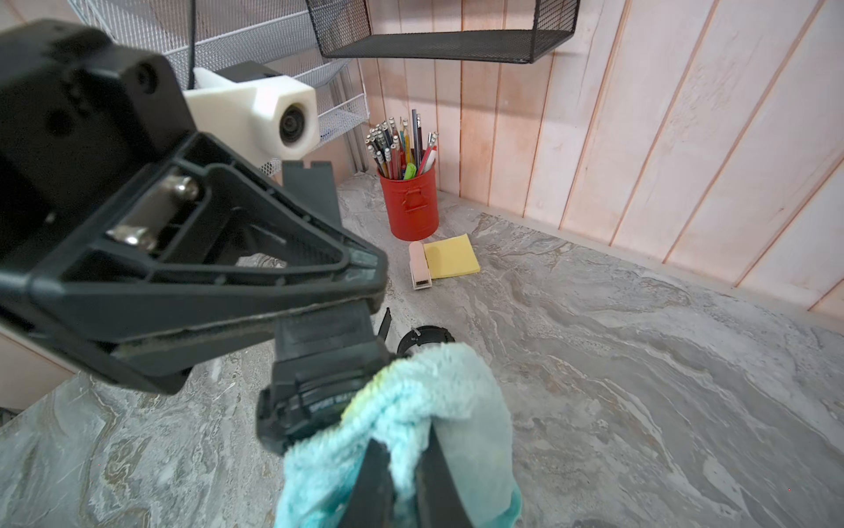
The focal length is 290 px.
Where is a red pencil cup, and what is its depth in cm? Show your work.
Pixel: (409, 195)
Edges: (387, 210), (437, 201)
Span in the image = sqrt((437 - 387)^2 + (210 - 201)^2) = 51 px
True span ≈ 8.7 cm
Distance = focal length * true span / span in the image = 290 * 8.7 / 51 = 49.5 cm
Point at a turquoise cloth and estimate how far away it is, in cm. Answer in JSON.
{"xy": [411, 393], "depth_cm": 7.6}
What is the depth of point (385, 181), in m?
0.464
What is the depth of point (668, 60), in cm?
32.7
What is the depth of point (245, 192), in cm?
10.2
